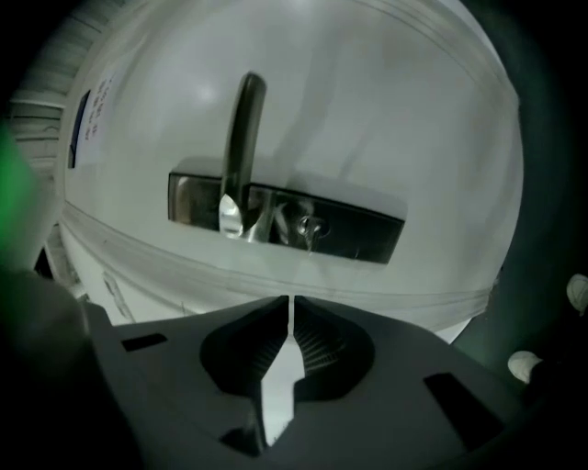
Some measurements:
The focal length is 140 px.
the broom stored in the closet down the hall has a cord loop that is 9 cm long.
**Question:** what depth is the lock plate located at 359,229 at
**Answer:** 16.1 cm

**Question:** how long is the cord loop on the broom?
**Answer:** 9 cm

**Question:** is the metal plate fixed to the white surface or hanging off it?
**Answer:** it's fixed flat against the white surface.

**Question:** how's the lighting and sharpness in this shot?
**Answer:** it's dim and a bit soft, with very dark corners.

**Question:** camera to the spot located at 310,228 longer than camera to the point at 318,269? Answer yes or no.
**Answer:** no

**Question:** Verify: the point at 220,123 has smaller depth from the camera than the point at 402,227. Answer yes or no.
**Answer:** yes

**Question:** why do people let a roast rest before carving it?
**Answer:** resting lets the juices settle so less runs out when it's cut.

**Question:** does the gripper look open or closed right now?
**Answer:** it looks closed or very nearly closed, with just a thin gap at the fingertips.

